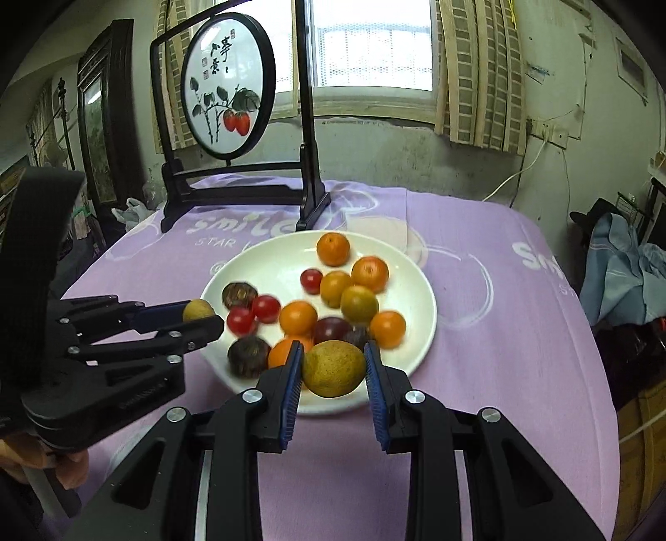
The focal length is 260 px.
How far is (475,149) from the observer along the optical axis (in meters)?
0.784

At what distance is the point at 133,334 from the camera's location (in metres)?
0.260

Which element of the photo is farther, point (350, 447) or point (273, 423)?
point (350, 447)

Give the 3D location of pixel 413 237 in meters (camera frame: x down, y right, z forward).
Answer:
(-0.071, 0.120, 0.376)

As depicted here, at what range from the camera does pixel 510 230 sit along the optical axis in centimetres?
38.3

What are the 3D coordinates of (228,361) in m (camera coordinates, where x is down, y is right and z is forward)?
(0.071, -0.097, 0.213)

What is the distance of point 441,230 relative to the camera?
38.8 cm

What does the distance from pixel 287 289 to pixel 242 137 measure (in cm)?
27.8

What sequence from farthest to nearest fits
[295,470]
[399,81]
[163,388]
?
1. [399,81]
2. [295,470]
3. [163,388]

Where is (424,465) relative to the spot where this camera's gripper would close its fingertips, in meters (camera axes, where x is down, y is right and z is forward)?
(0.008, 0.021, -0.081)

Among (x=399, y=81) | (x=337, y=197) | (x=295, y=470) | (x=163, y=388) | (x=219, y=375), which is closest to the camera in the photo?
(x=163, y=388)

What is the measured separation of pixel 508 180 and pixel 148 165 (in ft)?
6.287

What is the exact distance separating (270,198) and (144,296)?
0.284 metres

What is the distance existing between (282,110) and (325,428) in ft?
3.632

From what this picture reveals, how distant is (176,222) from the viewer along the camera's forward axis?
0.502m

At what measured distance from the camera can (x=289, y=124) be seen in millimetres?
910

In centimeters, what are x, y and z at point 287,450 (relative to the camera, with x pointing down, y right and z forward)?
(13.6, -3.9, 17.5)

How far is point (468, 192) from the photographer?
36.01 inches

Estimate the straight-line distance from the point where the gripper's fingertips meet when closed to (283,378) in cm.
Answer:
4.3

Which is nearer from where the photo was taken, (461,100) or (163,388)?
(163,388)

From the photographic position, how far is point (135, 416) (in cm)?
6.8

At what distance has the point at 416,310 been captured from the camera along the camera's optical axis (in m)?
0.263

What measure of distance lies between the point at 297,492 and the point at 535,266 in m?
0.419

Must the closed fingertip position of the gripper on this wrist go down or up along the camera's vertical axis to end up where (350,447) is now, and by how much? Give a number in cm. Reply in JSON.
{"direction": "down", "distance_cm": 9.6}

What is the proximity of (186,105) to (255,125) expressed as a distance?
25.3 cm

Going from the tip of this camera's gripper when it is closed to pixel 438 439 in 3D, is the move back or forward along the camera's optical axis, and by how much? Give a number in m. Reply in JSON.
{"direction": "back", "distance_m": 0.073}
